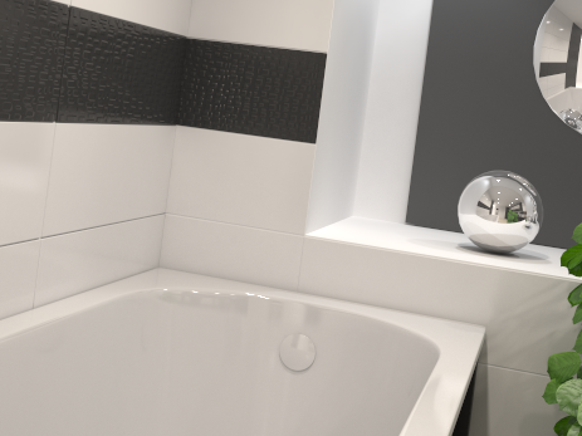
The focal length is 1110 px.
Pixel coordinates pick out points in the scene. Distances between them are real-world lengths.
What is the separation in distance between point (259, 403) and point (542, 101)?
5.10 feet

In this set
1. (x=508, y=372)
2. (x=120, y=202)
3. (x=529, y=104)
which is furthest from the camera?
(x=529, y=104)

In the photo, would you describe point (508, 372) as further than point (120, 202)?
Yes

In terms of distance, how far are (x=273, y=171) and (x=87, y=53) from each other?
0.87 m

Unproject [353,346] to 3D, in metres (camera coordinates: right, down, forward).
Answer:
(0.17, 0.36, 3.23)

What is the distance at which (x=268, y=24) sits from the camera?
3.40 meters

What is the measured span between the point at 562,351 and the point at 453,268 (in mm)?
372

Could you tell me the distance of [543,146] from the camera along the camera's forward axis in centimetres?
405

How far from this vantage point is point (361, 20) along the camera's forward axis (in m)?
3.84

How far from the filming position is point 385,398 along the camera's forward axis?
3127 millimetres

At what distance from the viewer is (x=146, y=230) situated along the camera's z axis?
337 cm

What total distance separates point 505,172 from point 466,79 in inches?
24.5

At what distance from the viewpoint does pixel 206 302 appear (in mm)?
3257

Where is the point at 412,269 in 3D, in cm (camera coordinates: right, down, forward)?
(35, 15, 336)

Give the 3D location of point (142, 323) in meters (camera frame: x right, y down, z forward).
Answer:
(-0.41, 0.29, 3.10)

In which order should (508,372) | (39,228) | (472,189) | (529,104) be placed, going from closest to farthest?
(39,228) < (508,372) < (472,189) < (529,104)

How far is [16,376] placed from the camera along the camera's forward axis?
7.90 ft

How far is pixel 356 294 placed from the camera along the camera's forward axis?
340 cm

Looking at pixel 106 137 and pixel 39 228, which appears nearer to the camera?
pixel 39 228

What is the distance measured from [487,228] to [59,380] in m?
1.49

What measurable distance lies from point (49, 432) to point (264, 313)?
2.89ft

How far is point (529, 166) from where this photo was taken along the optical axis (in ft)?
13.3

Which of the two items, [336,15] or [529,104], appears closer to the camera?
[336,15]
